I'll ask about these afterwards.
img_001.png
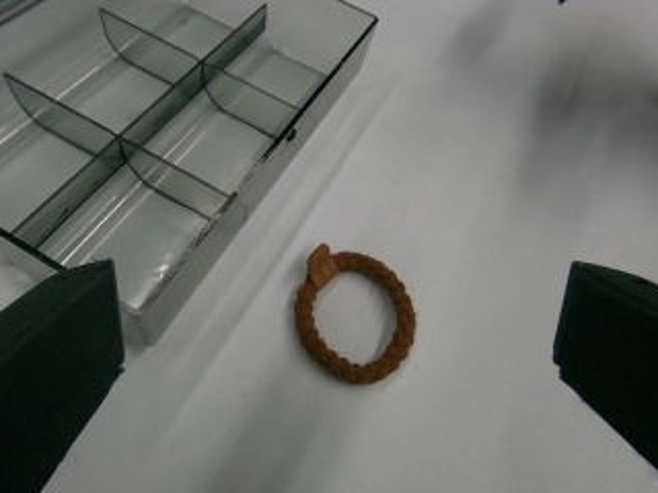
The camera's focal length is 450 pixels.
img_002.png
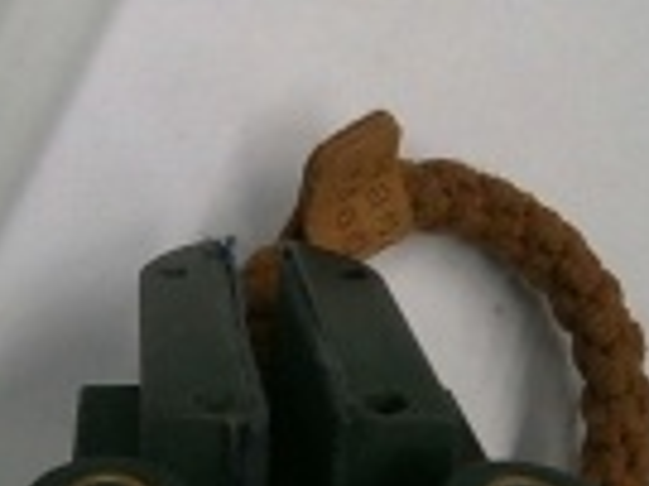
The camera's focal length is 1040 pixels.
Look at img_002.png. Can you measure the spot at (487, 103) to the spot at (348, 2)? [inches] 0.9 inches
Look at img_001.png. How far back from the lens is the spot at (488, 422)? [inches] 7.0 inches
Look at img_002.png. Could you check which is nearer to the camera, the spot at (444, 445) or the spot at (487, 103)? the spot at (444, 445)
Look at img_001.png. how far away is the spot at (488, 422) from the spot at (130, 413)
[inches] 5.3 inches
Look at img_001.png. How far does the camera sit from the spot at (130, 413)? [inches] 5.8 inches
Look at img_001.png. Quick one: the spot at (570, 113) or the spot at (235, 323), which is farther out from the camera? the spot at (570, 113)
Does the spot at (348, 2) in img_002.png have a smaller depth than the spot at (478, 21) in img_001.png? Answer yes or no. yes
